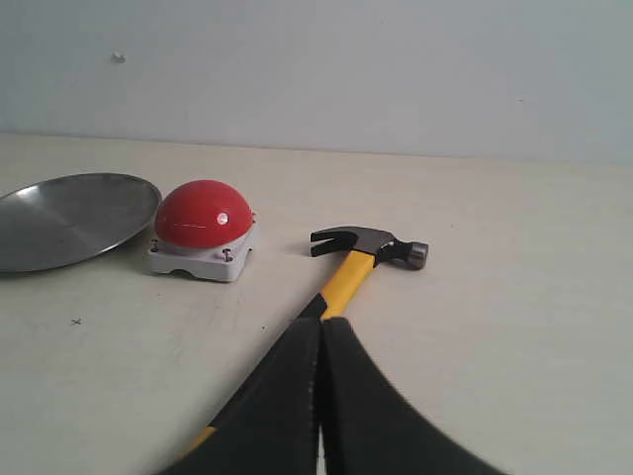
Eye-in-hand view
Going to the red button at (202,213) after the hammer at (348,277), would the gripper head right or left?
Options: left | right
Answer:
left
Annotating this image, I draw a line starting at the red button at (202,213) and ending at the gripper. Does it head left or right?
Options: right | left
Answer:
right
